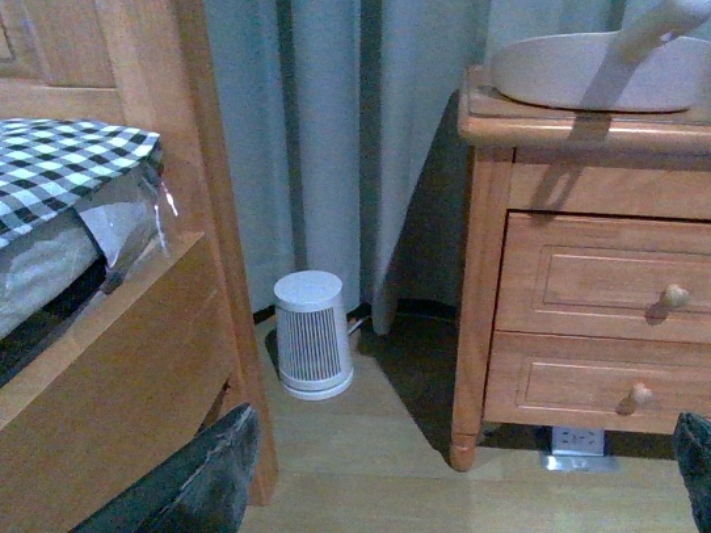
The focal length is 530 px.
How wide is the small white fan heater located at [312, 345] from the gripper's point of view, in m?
roughly 0.117 metres
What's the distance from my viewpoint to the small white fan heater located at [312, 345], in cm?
roughly 87.8 centimetres
